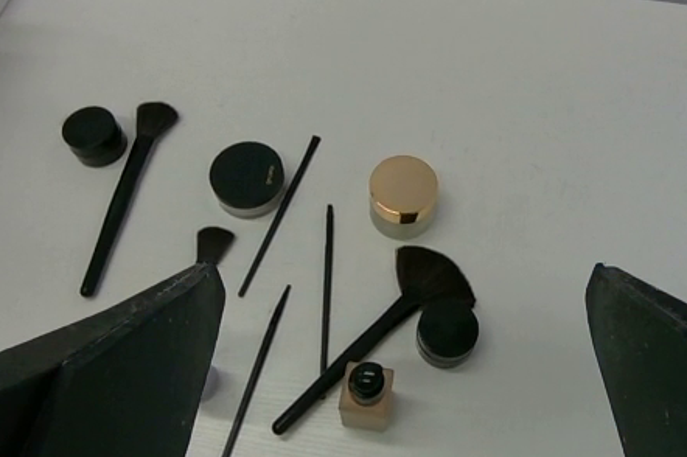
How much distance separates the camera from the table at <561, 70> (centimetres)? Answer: 61.4 centimetres.
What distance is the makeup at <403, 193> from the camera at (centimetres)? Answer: 48.7 centimetres.
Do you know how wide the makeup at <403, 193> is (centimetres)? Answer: 5.5 centimetres.
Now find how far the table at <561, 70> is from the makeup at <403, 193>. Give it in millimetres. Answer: 238 millimetres.
